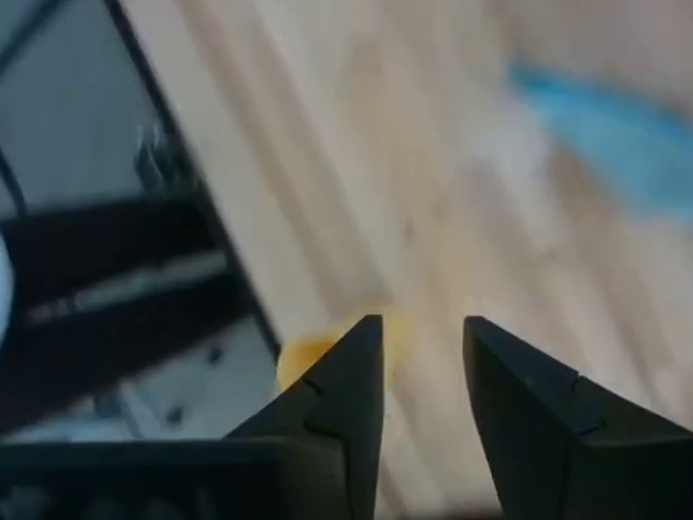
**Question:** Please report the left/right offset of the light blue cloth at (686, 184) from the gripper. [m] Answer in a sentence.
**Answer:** The left-right offset of the light blue cloth at (686, 184) with respect to the end effector is 0.179 meters right.

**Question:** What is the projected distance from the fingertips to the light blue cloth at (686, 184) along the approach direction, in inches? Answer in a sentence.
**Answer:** Along the tool axis, the light blue cloth at (686, 184) sits beyond the tool tip by 8.1 inches.

